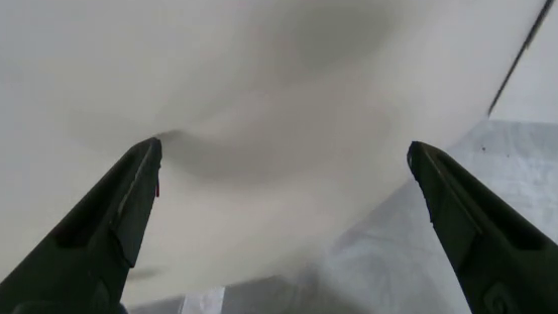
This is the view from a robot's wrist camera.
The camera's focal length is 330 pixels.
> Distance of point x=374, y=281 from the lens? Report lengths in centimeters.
64.2 cm
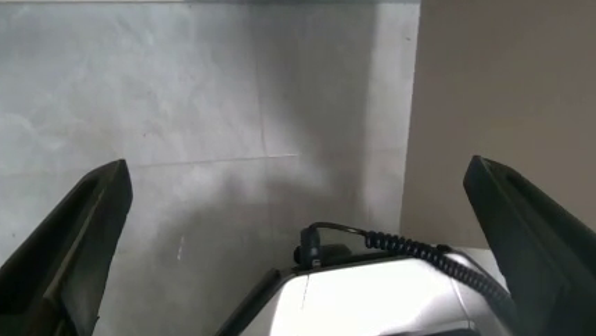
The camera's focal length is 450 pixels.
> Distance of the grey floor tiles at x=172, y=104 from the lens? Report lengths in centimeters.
73.8 cm
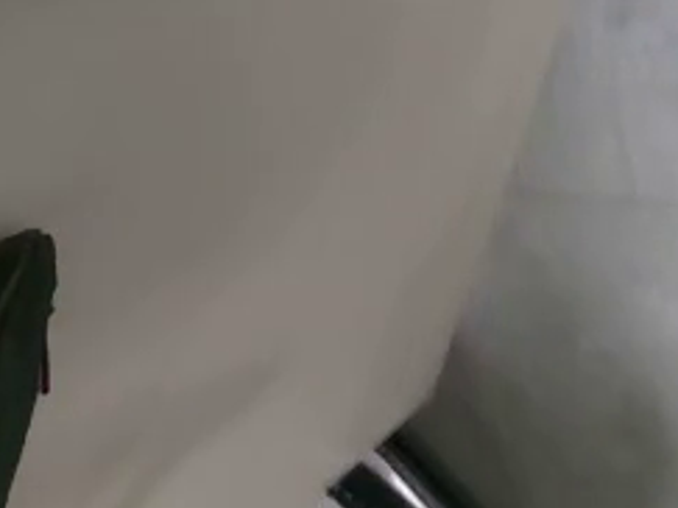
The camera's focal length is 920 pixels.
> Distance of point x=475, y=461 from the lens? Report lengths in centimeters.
73.8 cm
